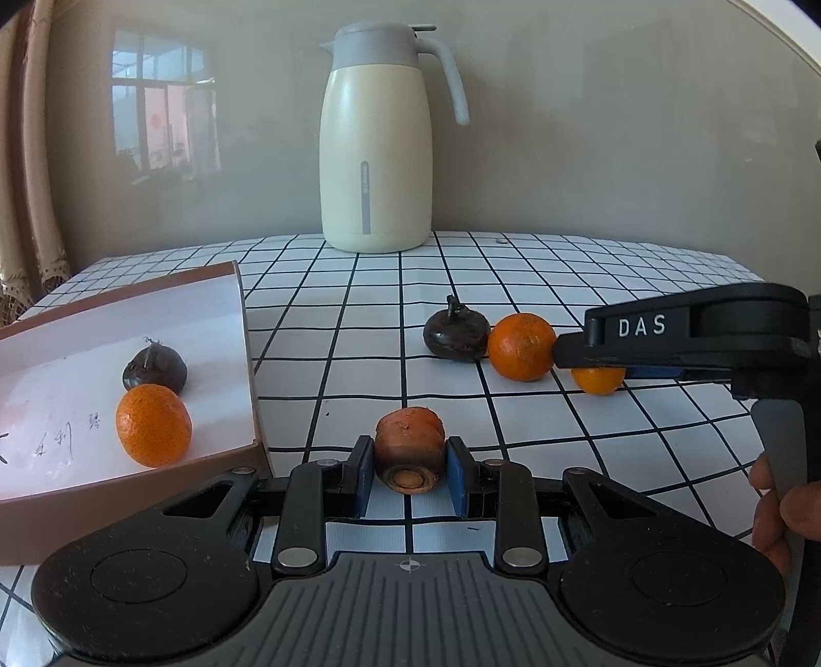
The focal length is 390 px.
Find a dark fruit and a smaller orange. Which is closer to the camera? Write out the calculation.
Dark fruit: at (455, 336), depth ~ 23.1 cm
Smaller orange: at (598, 380), depth ~ 19.9 cm
Depths: 19.9 < 23.1
Closer: smaller orange
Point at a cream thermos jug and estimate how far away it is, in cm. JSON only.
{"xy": [375, 149], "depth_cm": 35.6}
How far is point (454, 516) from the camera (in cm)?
14.6
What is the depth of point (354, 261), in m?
0.400
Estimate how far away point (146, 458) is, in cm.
13.7
